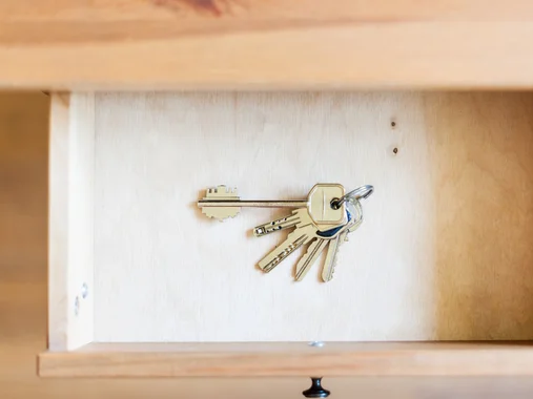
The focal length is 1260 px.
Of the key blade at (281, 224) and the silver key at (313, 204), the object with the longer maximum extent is the silver key.
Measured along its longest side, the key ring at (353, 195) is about 3.3 cm.
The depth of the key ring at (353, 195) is 90.0 cm.
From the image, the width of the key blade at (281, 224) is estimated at 0.8 cm.
